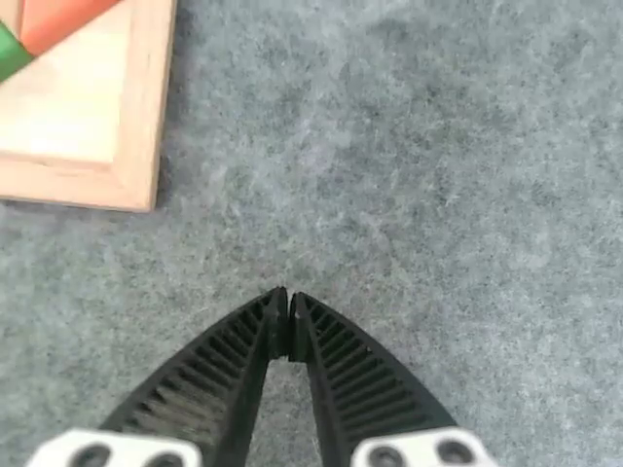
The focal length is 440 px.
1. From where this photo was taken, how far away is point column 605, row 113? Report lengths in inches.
It's about 6.3 in away.
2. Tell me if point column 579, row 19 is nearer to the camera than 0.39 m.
yes
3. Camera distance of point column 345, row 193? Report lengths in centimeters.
Roughly 13.8 cm.
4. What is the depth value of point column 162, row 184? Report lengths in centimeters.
The camera is 12.7 cm from point column 162, row 184.
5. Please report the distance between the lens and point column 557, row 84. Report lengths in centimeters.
Approximately 15.7 cm.
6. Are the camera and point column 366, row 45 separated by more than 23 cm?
no
